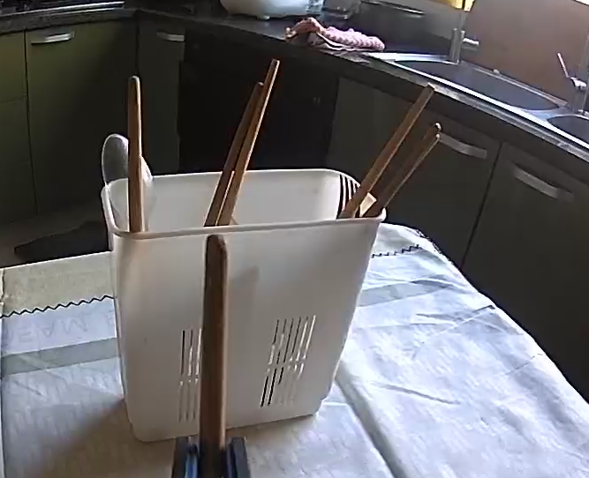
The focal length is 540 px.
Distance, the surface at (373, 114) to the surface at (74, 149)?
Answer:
~43.4 inches
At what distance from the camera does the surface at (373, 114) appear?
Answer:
~44.0 inches
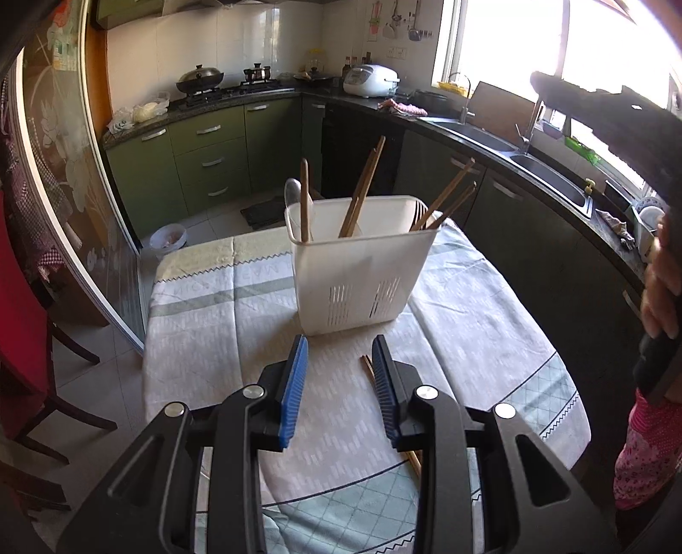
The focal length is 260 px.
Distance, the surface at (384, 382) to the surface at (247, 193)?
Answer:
~72.8 inches
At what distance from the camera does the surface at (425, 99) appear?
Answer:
~45.0 inches
